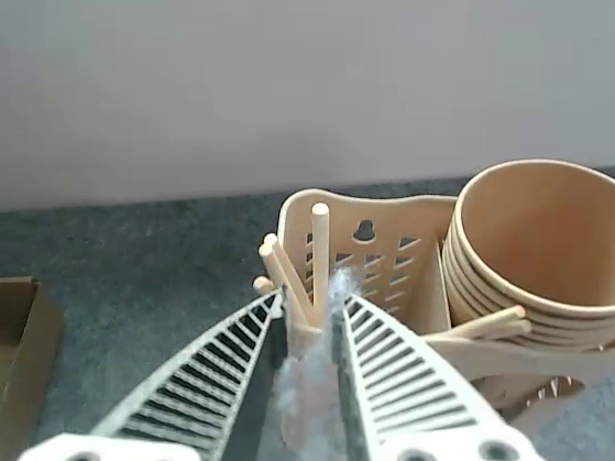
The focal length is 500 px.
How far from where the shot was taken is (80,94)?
0.363 m

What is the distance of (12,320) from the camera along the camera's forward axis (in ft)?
1.140

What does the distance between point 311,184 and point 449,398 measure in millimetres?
378

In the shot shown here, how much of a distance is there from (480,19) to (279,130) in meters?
0.171

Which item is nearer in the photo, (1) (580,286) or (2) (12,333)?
(1) (580,286)

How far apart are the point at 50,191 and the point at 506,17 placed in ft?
1.282

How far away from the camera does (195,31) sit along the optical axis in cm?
33.8

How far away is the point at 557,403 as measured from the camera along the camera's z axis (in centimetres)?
22.7

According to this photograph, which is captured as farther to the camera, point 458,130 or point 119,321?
point 458,130

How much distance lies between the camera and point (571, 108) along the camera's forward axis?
42.8cm

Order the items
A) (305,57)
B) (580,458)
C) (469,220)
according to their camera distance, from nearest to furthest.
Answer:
1. (469,220)
2. (580,458)
3. (305,57)

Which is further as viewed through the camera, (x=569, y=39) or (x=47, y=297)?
(x=569, y=39)

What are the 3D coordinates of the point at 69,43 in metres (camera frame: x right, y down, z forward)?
(-0.160, -0.126, 0.334)

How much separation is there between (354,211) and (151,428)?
164 mm

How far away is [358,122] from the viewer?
0.412 m

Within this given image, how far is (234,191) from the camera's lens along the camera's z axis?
17.89 inches

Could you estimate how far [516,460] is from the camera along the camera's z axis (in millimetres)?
74

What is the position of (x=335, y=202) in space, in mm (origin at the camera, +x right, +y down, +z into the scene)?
(13, -13, 233)

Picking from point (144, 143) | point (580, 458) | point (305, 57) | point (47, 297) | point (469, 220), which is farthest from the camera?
point (144, 143)

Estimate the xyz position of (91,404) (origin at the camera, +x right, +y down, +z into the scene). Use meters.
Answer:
(-0.138, 0.111, 0.322)

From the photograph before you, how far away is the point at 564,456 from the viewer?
0.306 m

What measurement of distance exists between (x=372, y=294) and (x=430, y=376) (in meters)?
0.191

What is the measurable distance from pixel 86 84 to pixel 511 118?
343 millimetres
